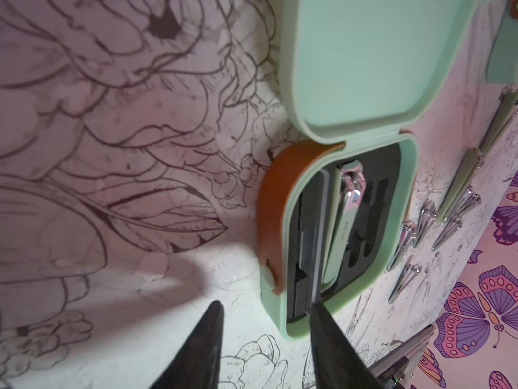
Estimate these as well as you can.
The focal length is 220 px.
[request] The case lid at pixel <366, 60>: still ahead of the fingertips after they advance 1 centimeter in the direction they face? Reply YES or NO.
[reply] YES
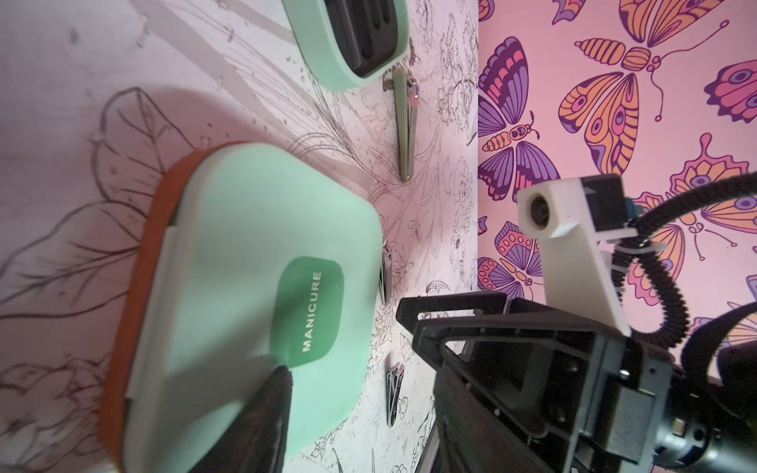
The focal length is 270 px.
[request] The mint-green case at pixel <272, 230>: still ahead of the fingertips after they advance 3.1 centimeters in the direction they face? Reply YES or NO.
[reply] NO
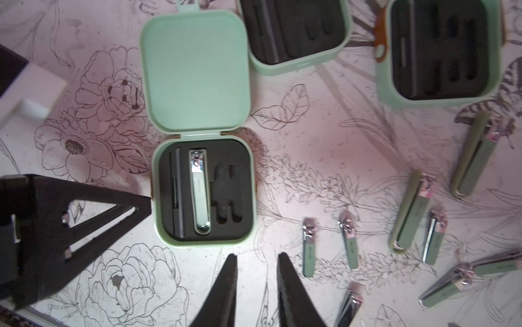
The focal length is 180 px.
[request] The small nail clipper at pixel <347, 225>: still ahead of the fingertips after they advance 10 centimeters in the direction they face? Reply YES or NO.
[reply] NO
